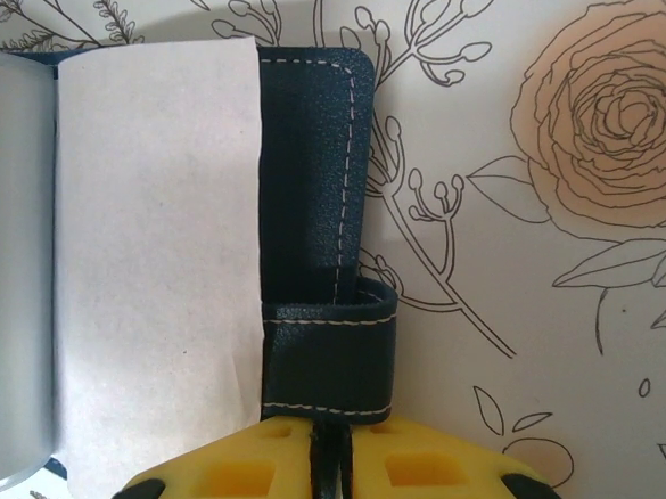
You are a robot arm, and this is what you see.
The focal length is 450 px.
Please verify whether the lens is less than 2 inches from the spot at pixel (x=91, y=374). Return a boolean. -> False
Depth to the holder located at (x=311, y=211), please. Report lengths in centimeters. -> ~8.2 centimeters.
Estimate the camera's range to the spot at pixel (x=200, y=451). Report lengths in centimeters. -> ~6.9 centimeters.
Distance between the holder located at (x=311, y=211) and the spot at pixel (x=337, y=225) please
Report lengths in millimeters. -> ~5 millimeters.
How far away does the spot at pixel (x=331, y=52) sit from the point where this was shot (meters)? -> ~0.081 meters.
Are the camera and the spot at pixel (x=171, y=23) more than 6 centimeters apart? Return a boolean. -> True
